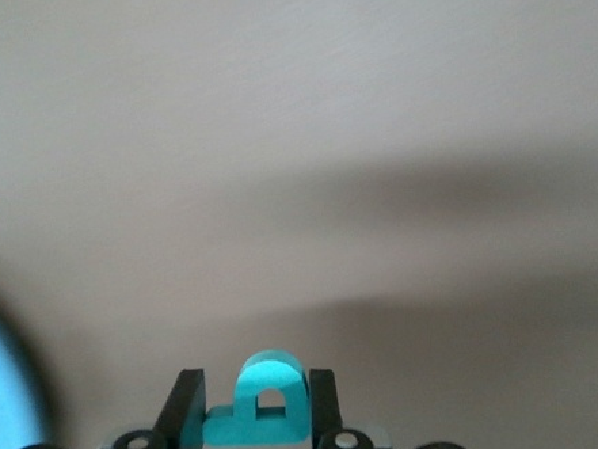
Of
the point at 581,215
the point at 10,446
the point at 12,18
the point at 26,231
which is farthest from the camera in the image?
the point at 10,446

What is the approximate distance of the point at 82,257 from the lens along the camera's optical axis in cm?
27.0

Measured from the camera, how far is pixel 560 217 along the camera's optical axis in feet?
0.736

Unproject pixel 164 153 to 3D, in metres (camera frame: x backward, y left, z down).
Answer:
(-0.250, 0.064, -0.034)

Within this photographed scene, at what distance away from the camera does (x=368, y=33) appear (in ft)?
0.726

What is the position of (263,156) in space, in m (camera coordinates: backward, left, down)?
(-0.241, 0.016, -0.031)

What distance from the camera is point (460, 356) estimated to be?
246mm

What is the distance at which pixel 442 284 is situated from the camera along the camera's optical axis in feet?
0.787

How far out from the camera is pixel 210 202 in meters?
0.251

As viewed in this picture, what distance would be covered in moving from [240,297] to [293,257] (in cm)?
3.4

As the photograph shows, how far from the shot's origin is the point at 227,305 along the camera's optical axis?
0.858 feet

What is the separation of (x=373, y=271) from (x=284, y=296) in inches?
1.76

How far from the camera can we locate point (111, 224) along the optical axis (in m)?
0.263

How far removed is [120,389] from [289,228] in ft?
0.431

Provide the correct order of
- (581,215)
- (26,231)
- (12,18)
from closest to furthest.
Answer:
(581,215), (12,18), (26,231)

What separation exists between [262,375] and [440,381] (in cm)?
12.9

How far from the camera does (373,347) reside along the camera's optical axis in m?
0.252

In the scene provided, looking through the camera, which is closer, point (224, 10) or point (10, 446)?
point (224, 10)

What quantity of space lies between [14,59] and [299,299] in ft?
0.603

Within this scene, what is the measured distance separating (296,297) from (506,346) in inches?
3.86

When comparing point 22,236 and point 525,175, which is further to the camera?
point 22,236

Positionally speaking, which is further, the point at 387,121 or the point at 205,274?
the point at 205,274

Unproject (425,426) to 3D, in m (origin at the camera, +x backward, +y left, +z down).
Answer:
(-0.257, -0.060, 0.097)
